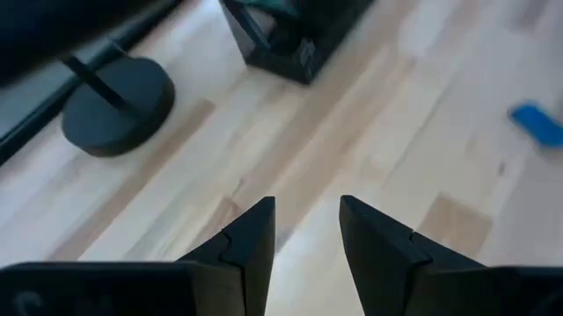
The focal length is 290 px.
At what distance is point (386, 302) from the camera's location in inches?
2.74

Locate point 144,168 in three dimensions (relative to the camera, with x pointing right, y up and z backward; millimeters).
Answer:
(-166, -9, -340)

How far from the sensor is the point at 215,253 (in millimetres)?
63

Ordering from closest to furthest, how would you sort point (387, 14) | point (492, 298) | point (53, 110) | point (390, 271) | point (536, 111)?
point (492, 298) < point (390, 271) < point (536, 111) < point (387, 14) < point (53, 110)

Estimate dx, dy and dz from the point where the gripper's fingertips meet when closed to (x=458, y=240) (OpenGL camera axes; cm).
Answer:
(13.5, -4.7, -12.4)

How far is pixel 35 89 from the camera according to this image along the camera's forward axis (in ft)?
1.42

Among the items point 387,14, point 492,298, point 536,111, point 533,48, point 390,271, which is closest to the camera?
point 492,298

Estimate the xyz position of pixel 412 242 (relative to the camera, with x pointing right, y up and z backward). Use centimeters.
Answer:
(3.1, -2.0, -6.8)

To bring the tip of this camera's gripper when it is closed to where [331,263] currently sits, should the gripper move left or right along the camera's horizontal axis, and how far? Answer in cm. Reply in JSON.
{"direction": "right", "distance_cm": 3.1}

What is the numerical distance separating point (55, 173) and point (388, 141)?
0.41 meters

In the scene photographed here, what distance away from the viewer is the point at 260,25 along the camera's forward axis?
0.33 metres

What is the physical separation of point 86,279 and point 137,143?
1.169 feet

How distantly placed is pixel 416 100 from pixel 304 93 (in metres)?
0.12

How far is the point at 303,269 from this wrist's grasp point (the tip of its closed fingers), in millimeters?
159

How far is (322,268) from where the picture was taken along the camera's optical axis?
246 mm

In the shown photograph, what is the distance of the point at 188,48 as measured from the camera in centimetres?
42.9

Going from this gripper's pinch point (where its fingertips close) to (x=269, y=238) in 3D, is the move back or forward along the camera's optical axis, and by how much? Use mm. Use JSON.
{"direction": "back", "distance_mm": 22}

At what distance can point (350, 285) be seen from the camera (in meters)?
0.23

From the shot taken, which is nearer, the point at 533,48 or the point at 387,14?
the point at 533,48

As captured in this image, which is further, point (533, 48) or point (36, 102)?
point (36, 102)

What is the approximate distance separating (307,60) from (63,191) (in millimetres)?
340

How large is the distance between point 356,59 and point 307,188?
0.18 meters

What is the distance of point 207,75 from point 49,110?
0.24 m

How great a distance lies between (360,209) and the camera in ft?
0.30

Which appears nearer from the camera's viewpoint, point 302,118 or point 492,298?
point 492,298

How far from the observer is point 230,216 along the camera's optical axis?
287mm

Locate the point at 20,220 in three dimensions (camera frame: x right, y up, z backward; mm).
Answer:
(-319, -73, -342)
